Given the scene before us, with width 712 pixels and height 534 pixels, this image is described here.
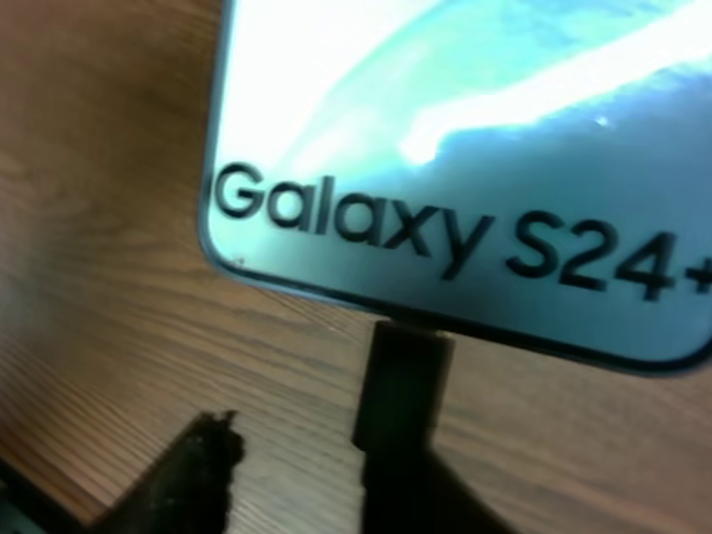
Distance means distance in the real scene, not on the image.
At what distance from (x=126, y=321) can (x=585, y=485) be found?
29.6 centimetres

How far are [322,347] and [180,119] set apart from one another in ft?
0.61

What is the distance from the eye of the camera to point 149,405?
0.32 metres

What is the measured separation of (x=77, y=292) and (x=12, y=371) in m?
0.08

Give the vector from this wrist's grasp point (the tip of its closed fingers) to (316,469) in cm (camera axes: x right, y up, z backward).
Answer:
(-1.5, -8.8, -19.7)

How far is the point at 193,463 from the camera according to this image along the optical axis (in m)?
0.07

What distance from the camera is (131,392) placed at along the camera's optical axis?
1.044 ft

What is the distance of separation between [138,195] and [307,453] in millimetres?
208

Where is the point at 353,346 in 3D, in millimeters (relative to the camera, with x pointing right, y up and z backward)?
(-2, -48, -291)

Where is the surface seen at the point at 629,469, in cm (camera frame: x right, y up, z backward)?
(14.0, -10.4, -26.1)

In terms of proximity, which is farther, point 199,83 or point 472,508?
point 199,83

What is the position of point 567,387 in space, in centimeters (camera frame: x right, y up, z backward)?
(11.2, -6.5, -26.8)

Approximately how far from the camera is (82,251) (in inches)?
13.09

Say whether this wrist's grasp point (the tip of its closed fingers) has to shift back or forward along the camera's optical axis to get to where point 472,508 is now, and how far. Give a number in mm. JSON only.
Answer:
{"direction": "back", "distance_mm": 32}

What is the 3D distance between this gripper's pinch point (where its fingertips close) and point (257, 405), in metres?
0.22

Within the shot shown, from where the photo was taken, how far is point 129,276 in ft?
1.06

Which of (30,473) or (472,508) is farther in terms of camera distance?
(30,473)

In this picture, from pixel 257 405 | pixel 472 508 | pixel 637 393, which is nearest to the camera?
pixel 472 508

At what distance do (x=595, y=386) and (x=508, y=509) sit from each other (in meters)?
0.08

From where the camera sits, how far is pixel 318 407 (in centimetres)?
29.3

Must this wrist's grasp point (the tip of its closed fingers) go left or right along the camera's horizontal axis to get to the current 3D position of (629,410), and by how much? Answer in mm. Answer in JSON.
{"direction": "right", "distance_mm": 150}

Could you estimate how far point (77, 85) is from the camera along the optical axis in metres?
0.34

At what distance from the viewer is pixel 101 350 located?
325 mm

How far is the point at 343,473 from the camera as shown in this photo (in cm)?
28.8

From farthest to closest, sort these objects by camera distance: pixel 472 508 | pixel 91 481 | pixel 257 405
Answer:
1. pixel 91 481
2. pixel 257 405
3. pixel 472 508

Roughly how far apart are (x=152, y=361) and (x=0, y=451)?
152 millimetres
